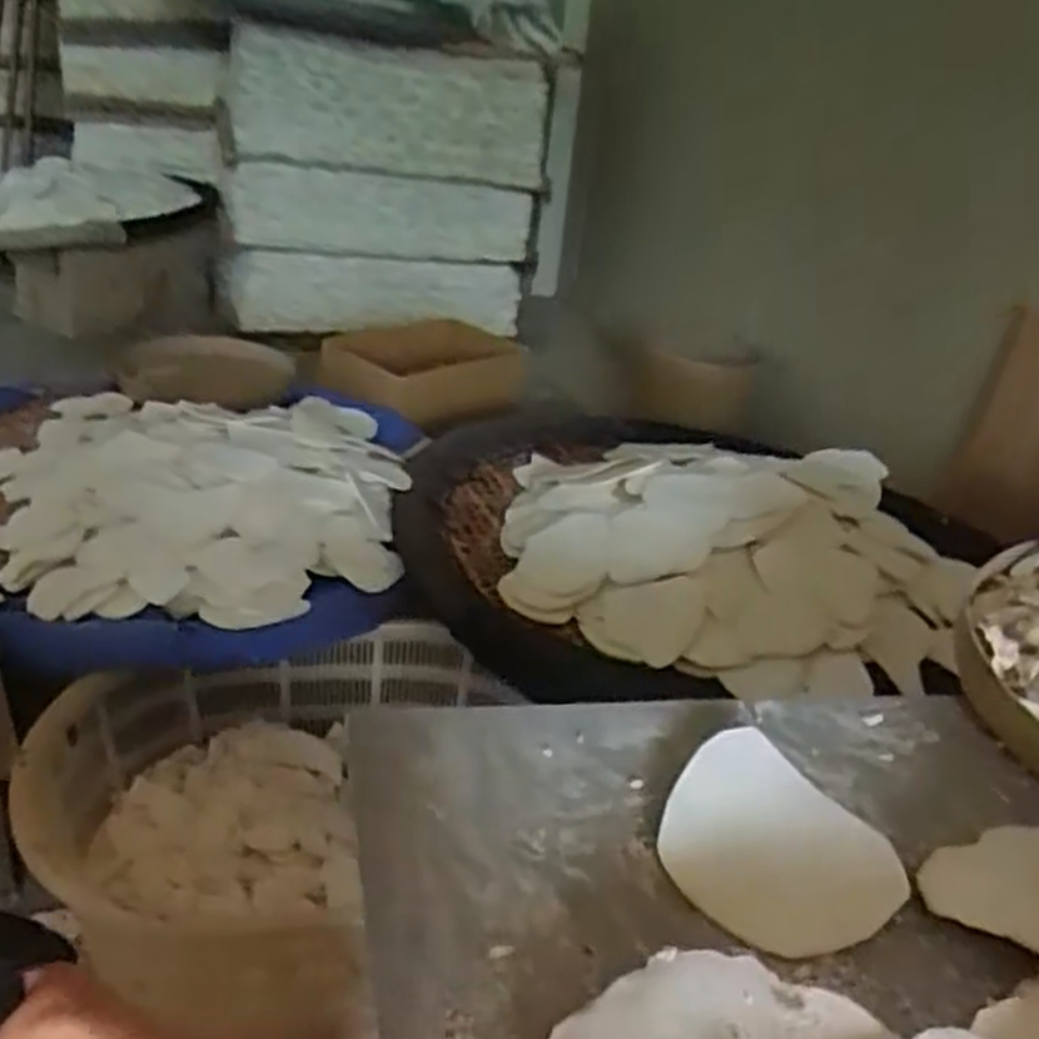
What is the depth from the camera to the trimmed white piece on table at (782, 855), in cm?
54.3
